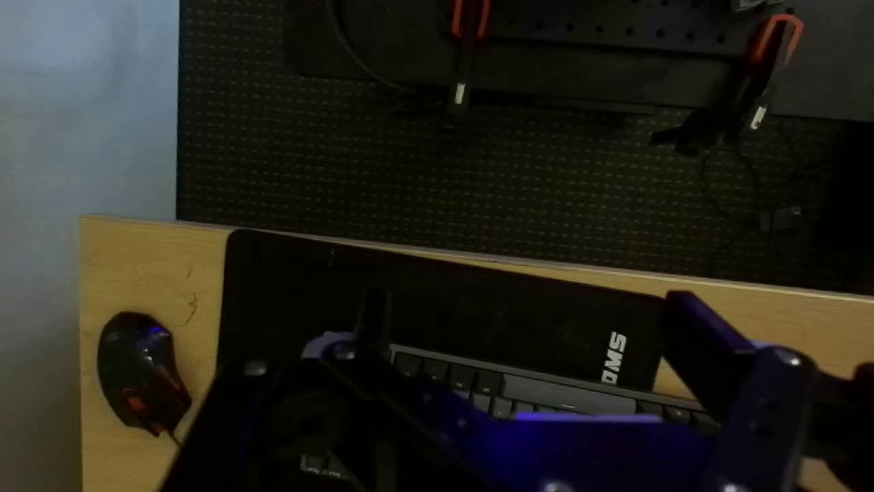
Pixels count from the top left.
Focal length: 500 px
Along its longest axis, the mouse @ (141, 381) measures 12.0 centimeters.
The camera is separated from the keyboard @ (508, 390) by 43.3 centimeters.
